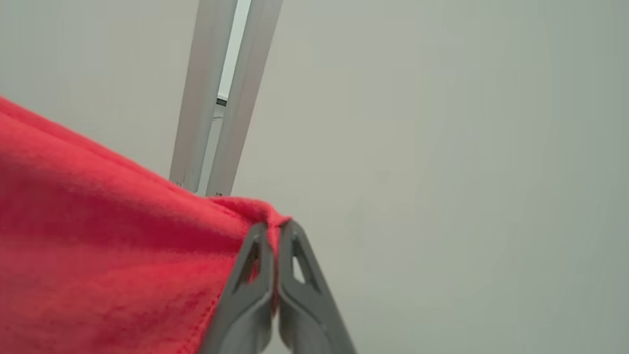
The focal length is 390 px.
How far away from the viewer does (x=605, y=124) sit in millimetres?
471

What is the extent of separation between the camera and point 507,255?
531 millimetres

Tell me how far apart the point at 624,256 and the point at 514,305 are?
0.471 feet

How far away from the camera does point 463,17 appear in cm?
42.8

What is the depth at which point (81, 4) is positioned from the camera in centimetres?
40.4

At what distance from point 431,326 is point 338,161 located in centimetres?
28.1

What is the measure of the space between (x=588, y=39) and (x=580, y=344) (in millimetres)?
414

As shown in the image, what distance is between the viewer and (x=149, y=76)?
43.8cm

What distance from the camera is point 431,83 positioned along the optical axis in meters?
0.45

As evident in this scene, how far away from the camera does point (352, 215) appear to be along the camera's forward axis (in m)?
0.51

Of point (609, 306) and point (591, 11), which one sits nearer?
point (591, 11)

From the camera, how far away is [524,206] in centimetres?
50.7

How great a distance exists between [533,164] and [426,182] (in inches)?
4.69

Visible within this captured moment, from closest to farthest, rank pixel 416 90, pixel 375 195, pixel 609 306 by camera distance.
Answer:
pixel 416 90
pixel 375 195
pixel 609 306

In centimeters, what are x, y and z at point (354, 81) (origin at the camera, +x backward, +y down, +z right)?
(-44.9, -10.3, 4.2)

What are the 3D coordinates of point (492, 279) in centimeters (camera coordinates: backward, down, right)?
(-54.4, 13.6, 23.2)

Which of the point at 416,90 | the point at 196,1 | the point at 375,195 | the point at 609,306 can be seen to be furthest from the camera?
the point at 609,306

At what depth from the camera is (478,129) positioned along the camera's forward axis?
47.1 centimetres

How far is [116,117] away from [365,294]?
39.8cm

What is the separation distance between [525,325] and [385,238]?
0.24 meters

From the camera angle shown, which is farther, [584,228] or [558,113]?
[584,228]

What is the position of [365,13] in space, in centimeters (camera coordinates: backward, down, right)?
(-42.4, -16.6, 5.1)
